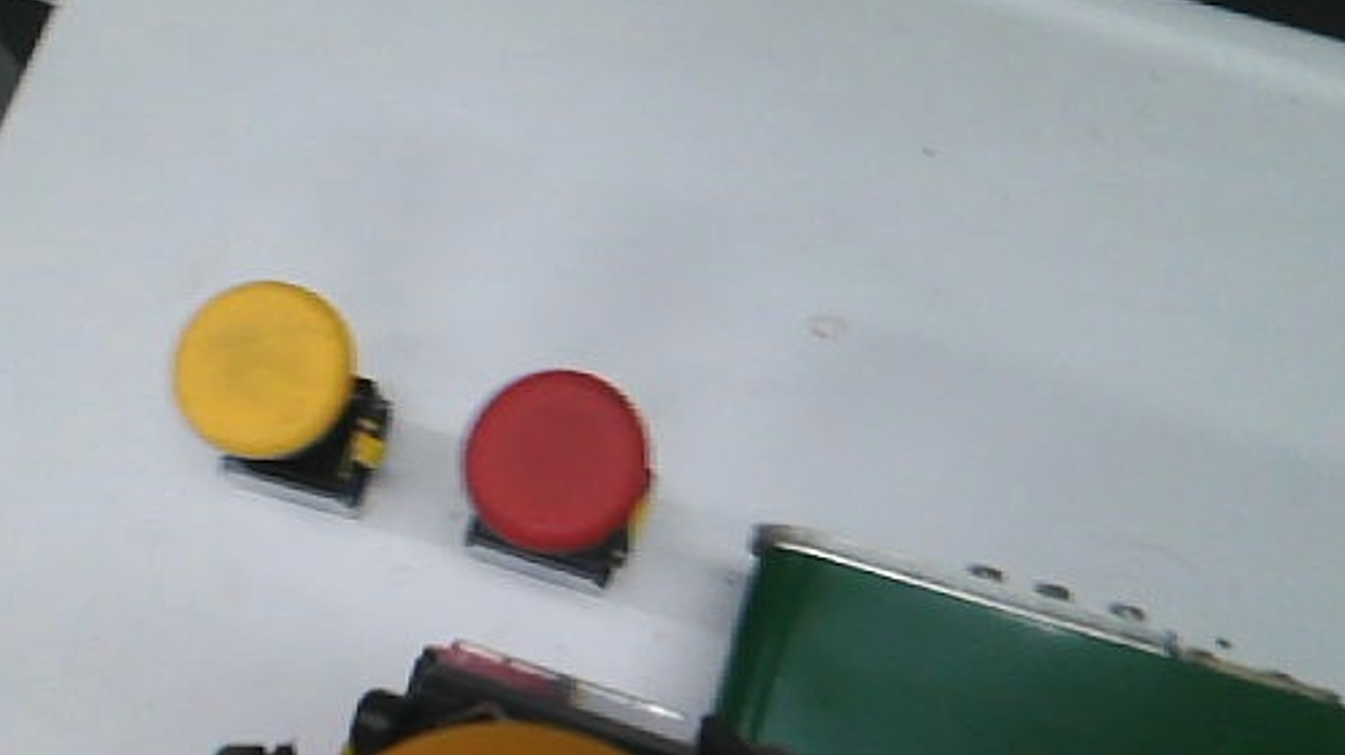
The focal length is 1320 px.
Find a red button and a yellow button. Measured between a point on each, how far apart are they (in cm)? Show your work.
Red button: at (558, 474), depth ~ 26.7 cm
Yellow button: at (263, 353), depth ~ 27.5 cm
Offset across the image ~ 6.6 cm
Depth offset = 27.5 - 26.7 = 0.8 cm
Total distance = sqrt(offset across the image**2 + depth offset**2) = sqrt(6.6**2 + 0.8**2) = 6.6 cm
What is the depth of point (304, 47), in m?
0.37
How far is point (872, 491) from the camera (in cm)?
33.7
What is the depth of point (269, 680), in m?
0.34
